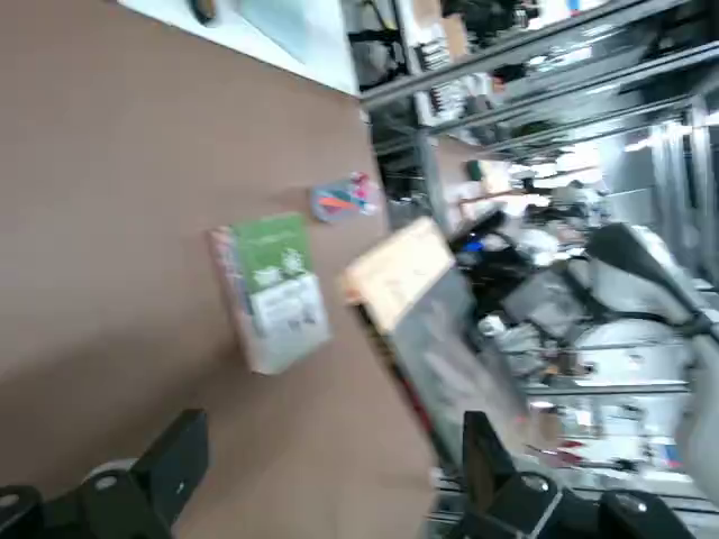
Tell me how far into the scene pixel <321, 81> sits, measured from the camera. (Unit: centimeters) 103.9 centimeters.
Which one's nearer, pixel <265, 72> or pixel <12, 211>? Pixel <12, 211>.
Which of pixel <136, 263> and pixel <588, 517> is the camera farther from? Pixel <136, 263>.
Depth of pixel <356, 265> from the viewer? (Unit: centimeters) 29.2 centimeters.
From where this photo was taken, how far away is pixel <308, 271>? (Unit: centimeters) 78.3 centimeters.
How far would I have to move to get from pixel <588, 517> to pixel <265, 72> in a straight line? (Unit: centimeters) 89.8 centimeters.
